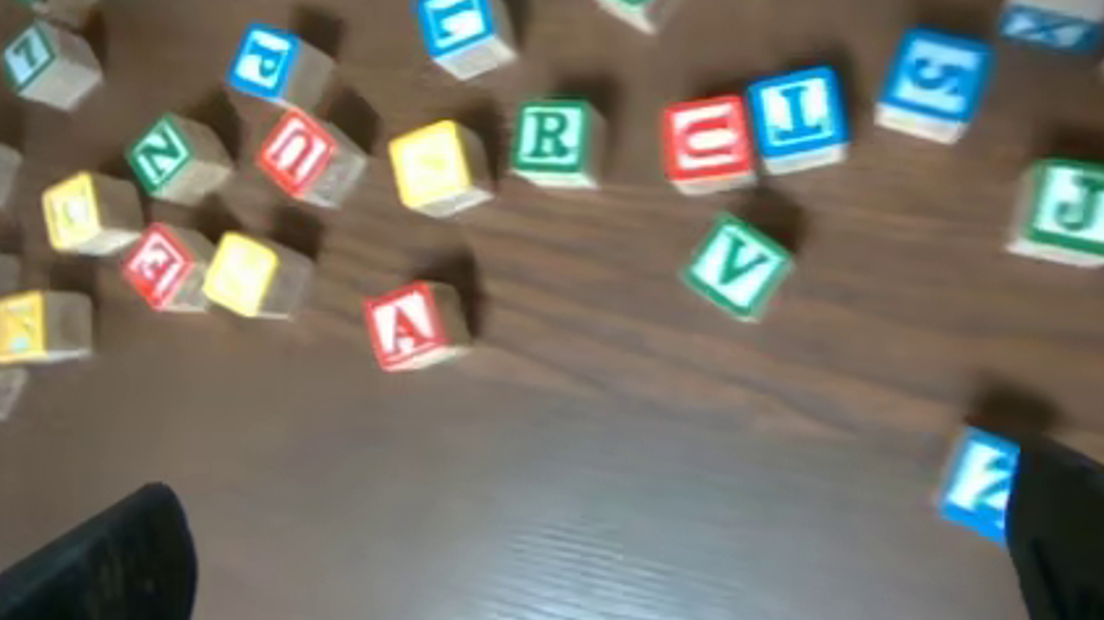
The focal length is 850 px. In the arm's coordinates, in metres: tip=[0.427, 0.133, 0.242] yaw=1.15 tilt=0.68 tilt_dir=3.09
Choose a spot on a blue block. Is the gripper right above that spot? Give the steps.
Blue block: at (979, 482)
Spot straight below the gripper: (756, 441)
Offset right in the image ≈ 0.074 m
Offset up in the image ≈ -0.012 m
Image right, in the arm's axes = (cos(yaw), sin(yaw)) = (cos(1.15), sin(1.15)) = (0.408, 0.913)
Image up, in the arm's axes = (-sin(yaw), cos(yaw)) = (-0.913, 0.408)
Move = offset right · image right + offset up · image up = 0.074 · (0.408, 0.913) + (-0.012) · (-0.913, 0.408) = (0.041, 0.063) m
New position = tip + move = (0.427, 0.133) + (0.041, 0.063) = (0.468, 0.196) m
Distance to move = √(0.041² + 0.063²) = 0.075 m
Lined up (within 0.02 m)? 0.075 ≥ 0.02, so no
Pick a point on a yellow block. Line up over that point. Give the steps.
Yellow block: at (247, 262)
Spot straight below the gripper: (756, 441)
Offset right in the image ≈ -0.214 m
Offset up in the image ≈ 0.073 m
Image right, in the arm's axes = (cos(yaw), sin(yaw)) = (cos(1.15), sin(1.15)) = (0.408, 0.913)
Image up, in the arm's axes = (-sin(yaw), cos(yaw)) = (-0.913, 0.408)
Move = offset right · image right + offset up · image up = -0.214 · (0.408, 0.913) + 0.073 · (-0.913, 0.408) = (-0.154, -0.166) m
New position = tip + move = (0.427, 0.133) + (-0.154, -0.166) = (0.273, -0.033) m
Distance to move = √((-0.154)² + (-0.166)²) = 0.226 m
Lined up before moving (within 0.02 m)? 0.226 ≥ 0.02, so no
